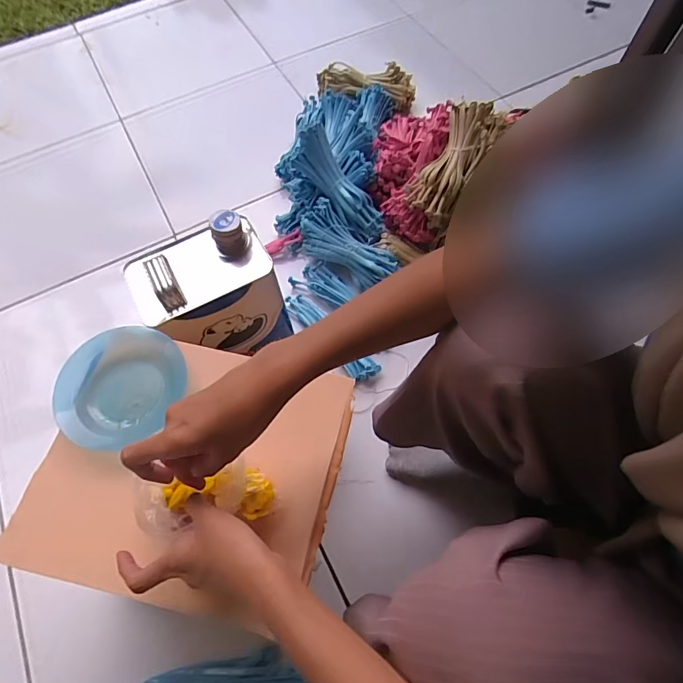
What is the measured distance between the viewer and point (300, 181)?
0.778m

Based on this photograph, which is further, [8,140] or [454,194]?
[8,140]

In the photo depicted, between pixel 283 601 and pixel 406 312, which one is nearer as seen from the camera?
pixel 283 601

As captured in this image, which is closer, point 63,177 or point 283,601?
point 283,601

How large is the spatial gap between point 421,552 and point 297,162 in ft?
2.099

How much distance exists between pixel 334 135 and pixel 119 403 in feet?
2.054

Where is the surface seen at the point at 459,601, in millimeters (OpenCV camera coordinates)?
(68, 150, 250)

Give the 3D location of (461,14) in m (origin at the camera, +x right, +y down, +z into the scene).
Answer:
(0.309, -0.843, 1.121)

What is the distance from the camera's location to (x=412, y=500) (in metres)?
0.631

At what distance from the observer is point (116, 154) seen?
108.9cm

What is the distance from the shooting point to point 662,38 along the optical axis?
670mm

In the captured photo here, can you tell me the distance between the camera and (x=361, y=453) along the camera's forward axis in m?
0.681

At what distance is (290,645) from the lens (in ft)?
0.844

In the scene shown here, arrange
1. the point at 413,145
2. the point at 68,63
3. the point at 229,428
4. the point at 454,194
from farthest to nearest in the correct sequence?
the point at 68,63, the point at 413,145, the point at 454,194, the point at 229,428

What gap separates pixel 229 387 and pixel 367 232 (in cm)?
51.9

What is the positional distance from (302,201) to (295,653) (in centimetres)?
68.7

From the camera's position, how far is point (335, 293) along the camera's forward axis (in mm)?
759

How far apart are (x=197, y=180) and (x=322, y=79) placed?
559 millimetres

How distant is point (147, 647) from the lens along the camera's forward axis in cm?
59.8

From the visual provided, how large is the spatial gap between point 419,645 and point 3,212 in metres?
1.301

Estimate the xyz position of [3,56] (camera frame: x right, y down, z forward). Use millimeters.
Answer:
(-865, -730, 1114)

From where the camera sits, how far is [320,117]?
890mm

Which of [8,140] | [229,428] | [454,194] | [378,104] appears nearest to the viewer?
[229,428]
